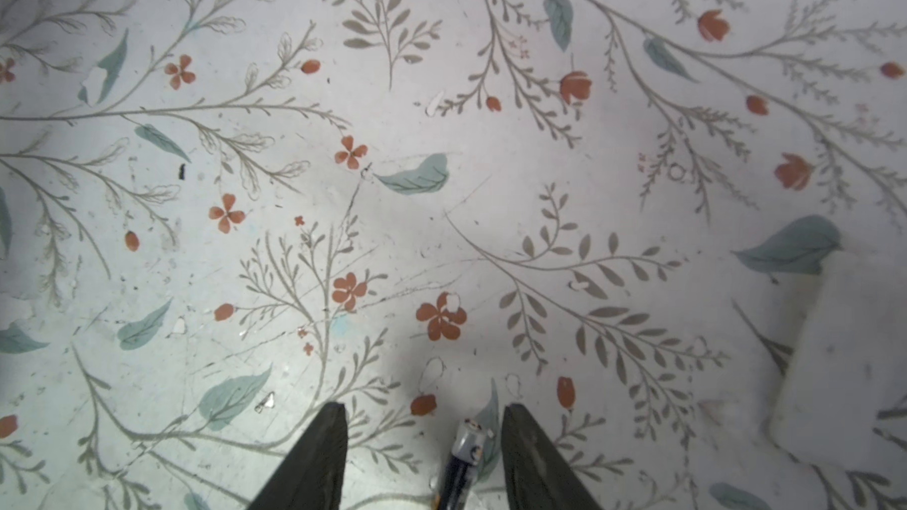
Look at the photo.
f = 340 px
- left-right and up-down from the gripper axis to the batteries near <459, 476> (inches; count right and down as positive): [0.5, 1.3]
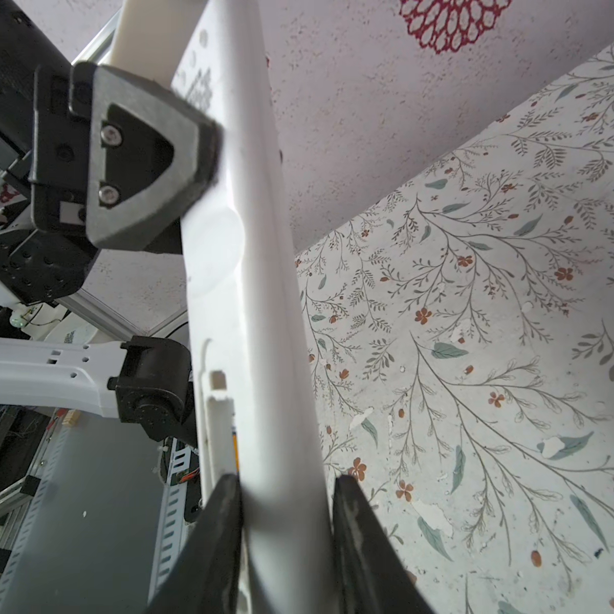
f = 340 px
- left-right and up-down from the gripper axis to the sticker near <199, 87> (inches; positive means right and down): [-1.1, -3.7]
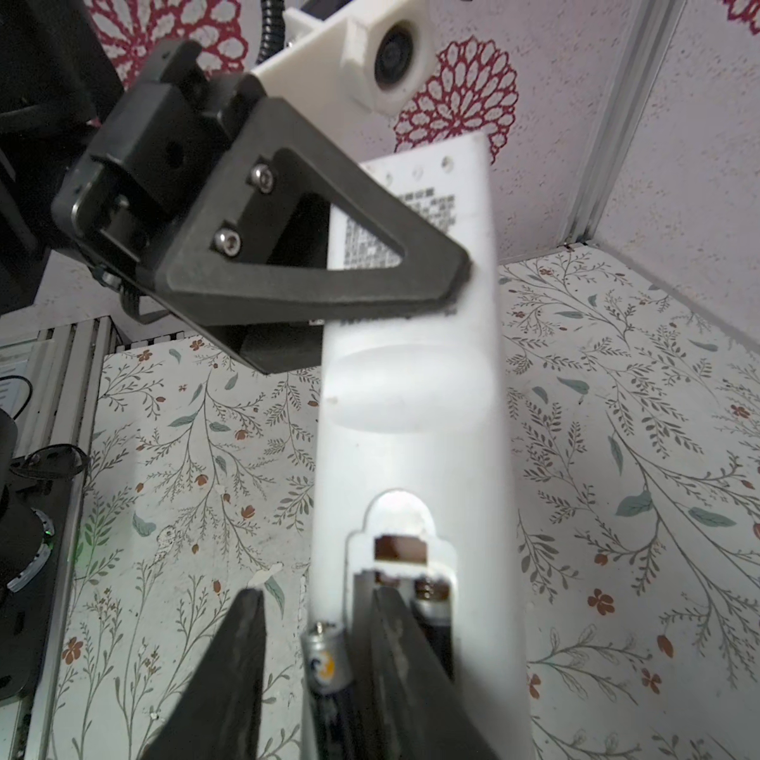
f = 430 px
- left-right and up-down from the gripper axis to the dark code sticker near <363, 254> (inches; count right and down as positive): [0.6, -2.3]
